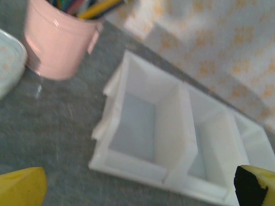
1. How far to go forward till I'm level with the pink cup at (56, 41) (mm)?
188 mm forward.
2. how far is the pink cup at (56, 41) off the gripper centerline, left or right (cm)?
10.8 cm to the left, more or less.
